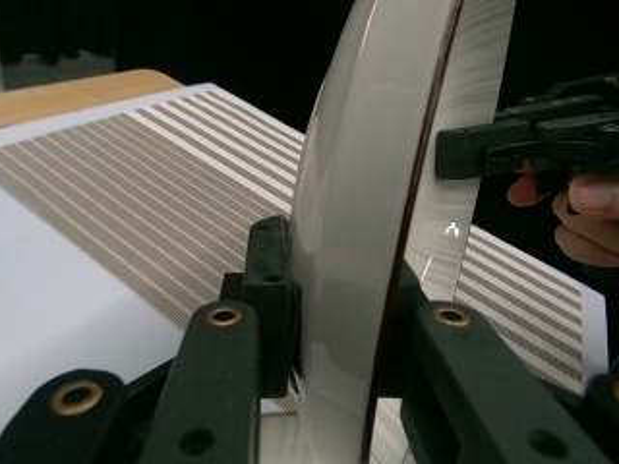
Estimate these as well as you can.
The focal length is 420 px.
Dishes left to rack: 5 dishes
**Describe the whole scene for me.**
A dark gripper is holding a glossy, whitish dish-like object upright, seen nearly edge-on. Behind it is a white sheet printed with brownish-grey stripes, along with a strip of light wood and a dark background. On the right, bare fingers are visible beside another black gripper-like device.

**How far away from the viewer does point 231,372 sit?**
5.9 cm

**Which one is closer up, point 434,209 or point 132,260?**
point 434,209

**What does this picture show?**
It shows a close-up of a dark gripper holding a shiny, whitish dish-like object over a sheet with a striped pattern.

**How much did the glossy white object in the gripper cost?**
I can't tell its price from the photo.

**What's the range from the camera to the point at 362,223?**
6.7 cm

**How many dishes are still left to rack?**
There are 5 dishes left to rack.

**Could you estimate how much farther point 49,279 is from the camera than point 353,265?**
16.9 cm

